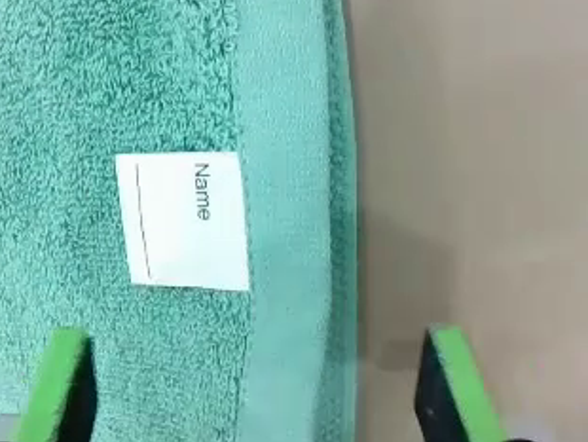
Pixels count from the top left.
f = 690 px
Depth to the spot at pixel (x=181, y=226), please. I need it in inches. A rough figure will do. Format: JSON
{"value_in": 6}
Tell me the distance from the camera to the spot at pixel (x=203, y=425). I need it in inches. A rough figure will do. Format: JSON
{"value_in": 6}
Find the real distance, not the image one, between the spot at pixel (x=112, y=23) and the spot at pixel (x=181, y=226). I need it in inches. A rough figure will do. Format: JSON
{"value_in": 2}
